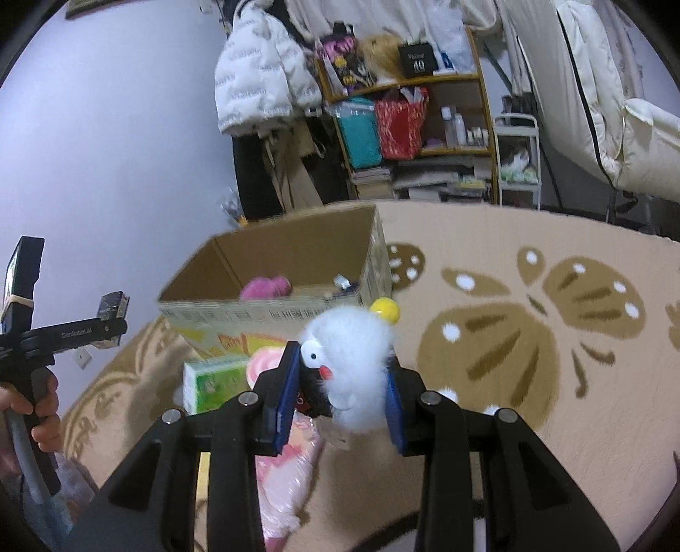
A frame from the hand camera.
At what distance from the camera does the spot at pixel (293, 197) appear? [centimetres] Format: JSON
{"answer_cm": 126.8}

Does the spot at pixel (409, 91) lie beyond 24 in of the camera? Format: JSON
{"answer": true}

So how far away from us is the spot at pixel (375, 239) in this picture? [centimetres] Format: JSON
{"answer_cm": 23.6}

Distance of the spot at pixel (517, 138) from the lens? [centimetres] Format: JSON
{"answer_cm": 85.8}

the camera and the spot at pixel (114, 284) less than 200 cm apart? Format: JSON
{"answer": true}

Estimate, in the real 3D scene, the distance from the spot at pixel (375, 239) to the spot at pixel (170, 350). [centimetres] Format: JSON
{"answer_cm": 35.7}

